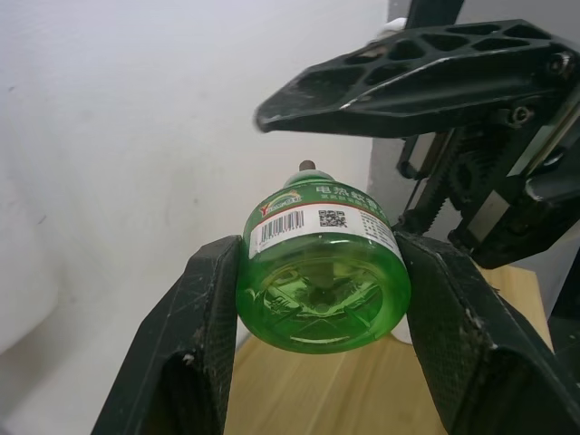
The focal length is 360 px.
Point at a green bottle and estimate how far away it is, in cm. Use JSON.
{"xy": [324, 285], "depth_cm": 8.3}
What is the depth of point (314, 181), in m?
0.097
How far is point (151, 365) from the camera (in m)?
0.056
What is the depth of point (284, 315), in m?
0.088
